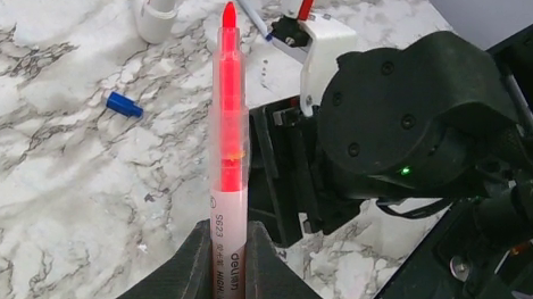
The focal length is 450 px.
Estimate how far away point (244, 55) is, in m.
0.517
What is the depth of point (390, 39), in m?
0.642
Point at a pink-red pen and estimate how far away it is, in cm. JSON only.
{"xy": [227, 141], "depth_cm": 11.1}
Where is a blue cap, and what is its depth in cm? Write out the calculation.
Pixel: (123, 105)
Endpoints: (107, 97), (141, 114)
Apparent size = √((141 − 107)² + (114 − 97)²) = 38 px
Physical size ≈ 3.4 cm
Distance = focal length × physical size / apparent size = 450 × 3.4 / 38 = 40.3 cm
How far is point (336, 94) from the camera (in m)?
0.211
